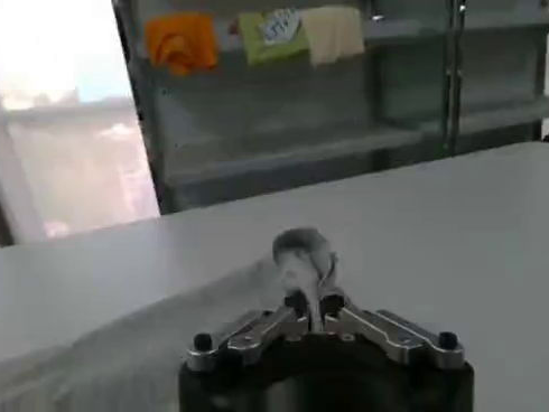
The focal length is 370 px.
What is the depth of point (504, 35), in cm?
175.7
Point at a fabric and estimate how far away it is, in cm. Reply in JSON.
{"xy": [182, 46], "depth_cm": 98.7}
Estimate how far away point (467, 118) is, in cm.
151.1
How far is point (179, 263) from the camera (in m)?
0.437
